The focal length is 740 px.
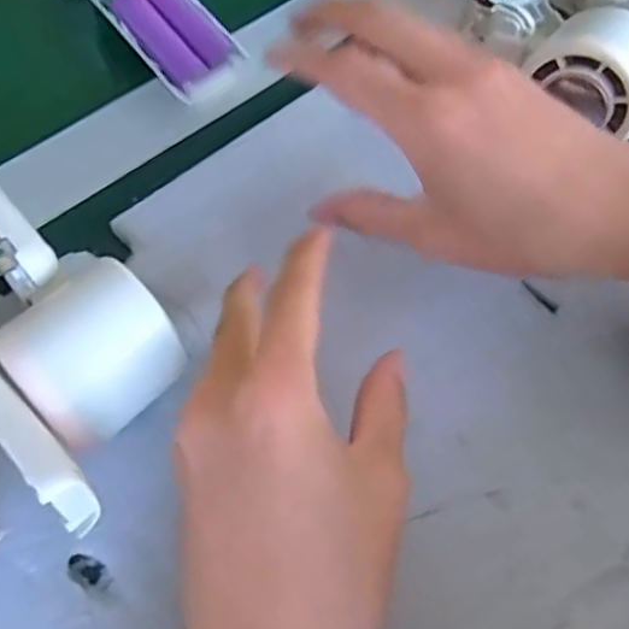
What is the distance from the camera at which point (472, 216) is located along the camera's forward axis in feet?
0.87

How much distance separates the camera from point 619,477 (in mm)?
310

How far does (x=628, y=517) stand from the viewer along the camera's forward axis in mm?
304

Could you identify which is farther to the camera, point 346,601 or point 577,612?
point 577,612

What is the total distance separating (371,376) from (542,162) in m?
0.10

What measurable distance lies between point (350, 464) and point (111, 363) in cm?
8.8

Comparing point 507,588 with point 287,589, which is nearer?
point 287,589

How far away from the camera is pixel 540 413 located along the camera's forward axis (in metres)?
0.32

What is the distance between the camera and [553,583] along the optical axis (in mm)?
294

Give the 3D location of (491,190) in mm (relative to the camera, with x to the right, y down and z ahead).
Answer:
(60, -43, 260)

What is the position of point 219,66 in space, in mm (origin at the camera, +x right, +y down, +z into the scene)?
(-48, -124, 358)

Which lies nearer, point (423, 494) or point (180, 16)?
point (423, 494)

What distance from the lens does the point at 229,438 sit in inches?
8.69

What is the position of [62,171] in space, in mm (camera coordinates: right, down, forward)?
(-126, -71, 354)

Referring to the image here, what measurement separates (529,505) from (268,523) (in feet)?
0.43

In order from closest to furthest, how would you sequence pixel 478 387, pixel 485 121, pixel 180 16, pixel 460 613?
pixel 485 121, pixel 460 613, pixel 478 387, pixel 180 16

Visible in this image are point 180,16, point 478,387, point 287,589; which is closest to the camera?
point 287,589

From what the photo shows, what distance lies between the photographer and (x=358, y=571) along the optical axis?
0.22 m

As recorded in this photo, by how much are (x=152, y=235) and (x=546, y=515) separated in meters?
0.20

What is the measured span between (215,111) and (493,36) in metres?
0.14

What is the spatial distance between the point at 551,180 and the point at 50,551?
0.22 m

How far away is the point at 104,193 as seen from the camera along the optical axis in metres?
0.35

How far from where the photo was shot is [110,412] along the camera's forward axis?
0.833 ft
